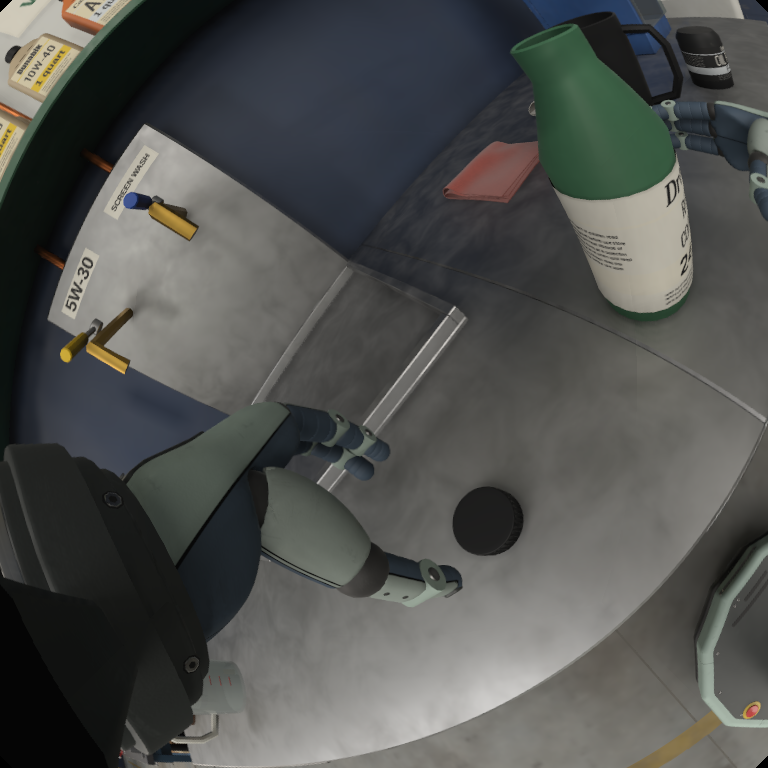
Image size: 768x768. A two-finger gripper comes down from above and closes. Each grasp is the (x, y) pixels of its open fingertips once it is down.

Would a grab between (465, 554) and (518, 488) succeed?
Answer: Yes

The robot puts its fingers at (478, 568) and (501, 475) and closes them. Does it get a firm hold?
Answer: Yes

